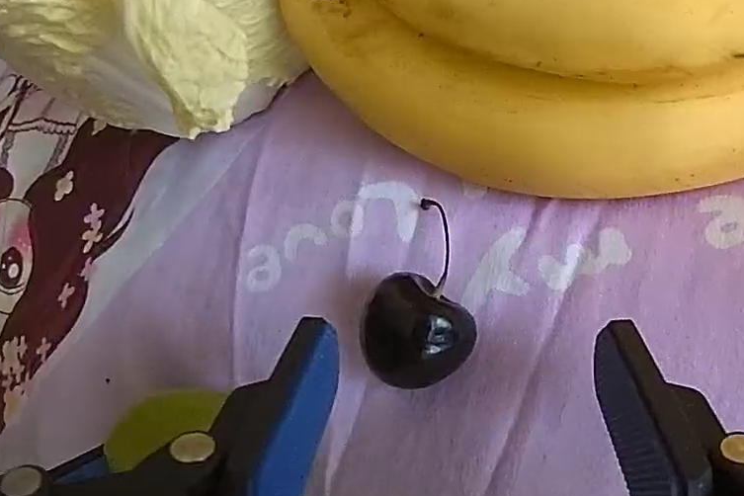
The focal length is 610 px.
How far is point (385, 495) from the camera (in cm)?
13.8
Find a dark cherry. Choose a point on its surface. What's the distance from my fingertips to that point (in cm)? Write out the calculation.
Where the fingertips would meet: pixel (465, 338), depth ≈ 12.9 cm
Dark cherry: pixel (418, 337), depth ≈ 13.6 cm
Ahead = object depth - fingertip depth = 13.6 - 12.9 = 0.7 cm
Right of the fingertips ≈ -1.1 cm
Down from the fingertips ≈ 0.2 cm
Total distance = √(ahead² + right² + down²) = √(0.7² + (-1.1)² + 0.2²) = 1.3 cm
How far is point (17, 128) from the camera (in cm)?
25.1
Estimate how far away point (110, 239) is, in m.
0.202
